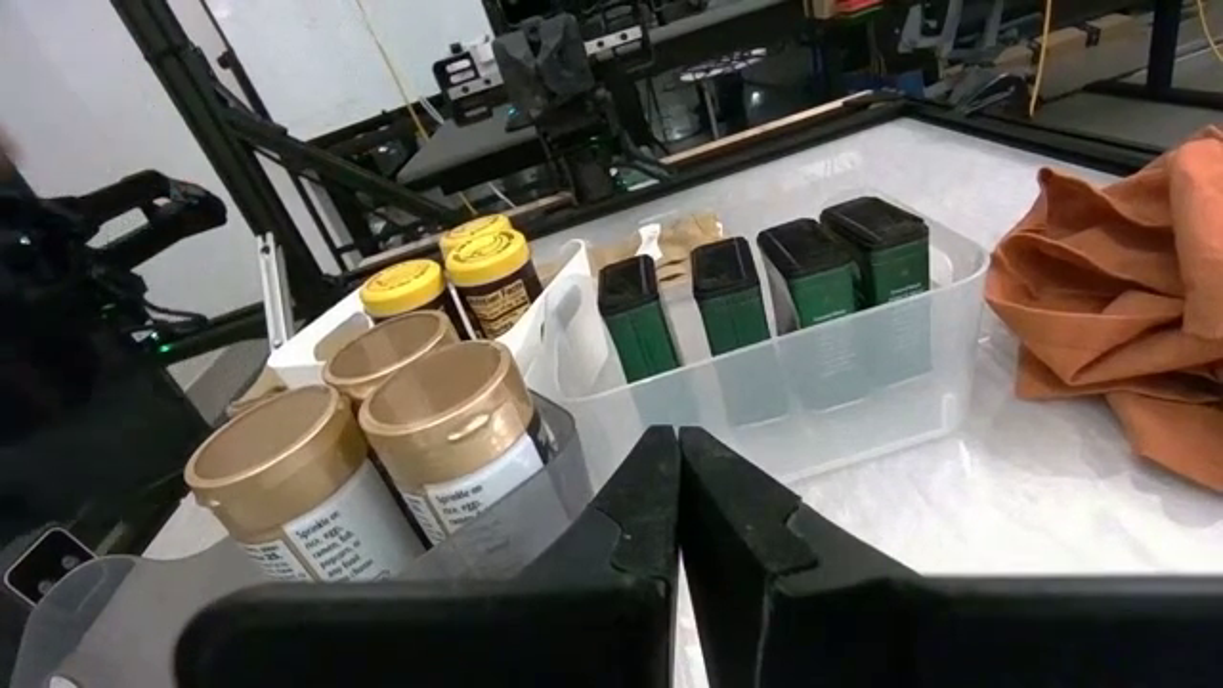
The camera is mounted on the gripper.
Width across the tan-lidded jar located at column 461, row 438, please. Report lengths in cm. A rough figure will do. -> 5
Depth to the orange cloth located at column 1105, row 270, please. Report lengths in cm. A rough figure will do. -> 29
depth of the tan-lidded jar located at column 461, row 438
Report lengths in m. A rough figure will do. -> 0.20
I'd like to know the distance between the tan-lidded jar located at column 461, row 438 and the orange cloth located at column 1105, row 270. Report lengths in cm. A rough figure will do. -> 30
